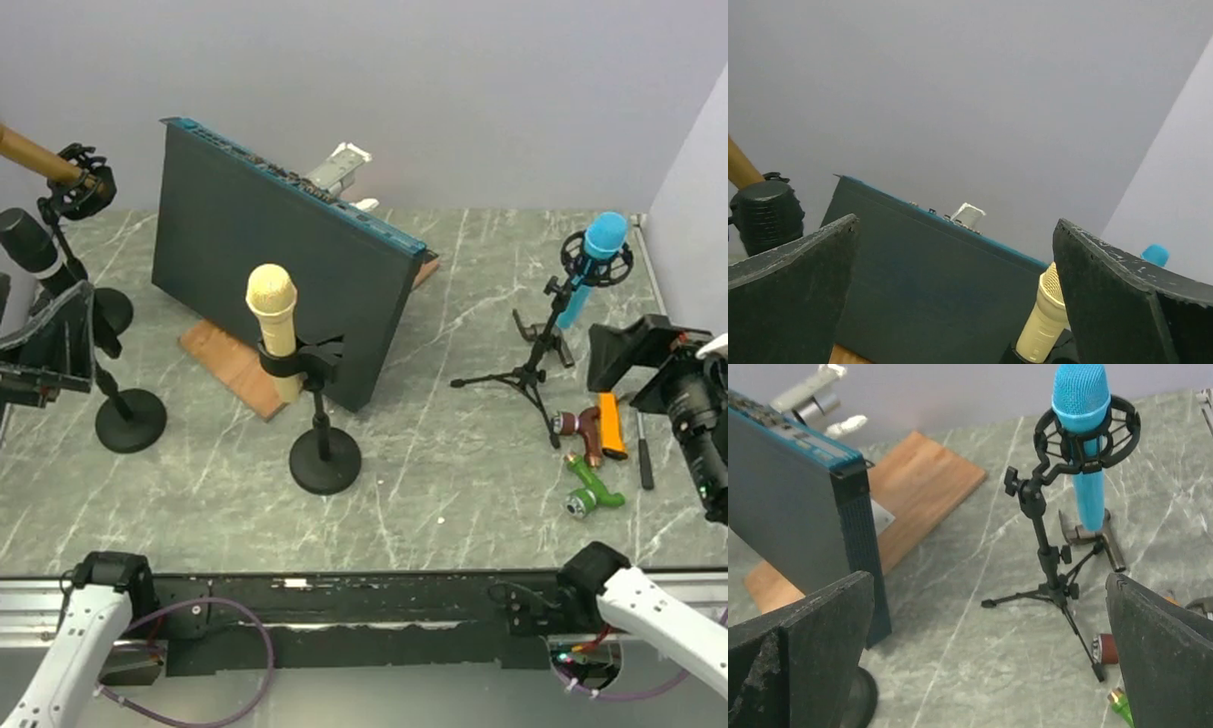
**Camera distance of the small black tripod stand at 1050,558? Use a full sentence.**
The z-distance from the camera to the small black tripod stand at 1050,558 is 43.4 centimeters.

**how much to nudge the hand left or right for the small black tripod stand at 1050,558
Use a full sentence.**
To line the gripper up with the small black tripod stand at 1050,558, it needs to move 5.9 centimeters to the right.

